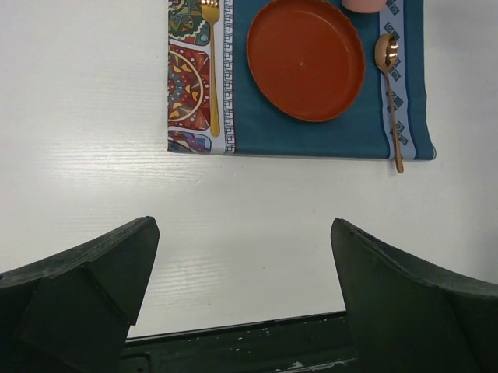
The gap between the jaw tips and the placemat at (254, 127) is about 27 cm.
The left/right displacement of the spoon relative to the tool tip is 20 cm right.
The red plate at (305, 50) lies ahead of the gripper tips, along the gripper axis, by 34 cm.
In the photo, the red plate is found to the right of the gripper.
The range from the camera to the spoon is 45 cm.
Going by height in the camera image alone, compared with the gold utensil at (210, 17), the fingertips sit lower.
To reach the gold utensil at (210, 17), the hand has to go left.
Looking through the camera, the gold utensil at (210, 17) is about 40 cm away.
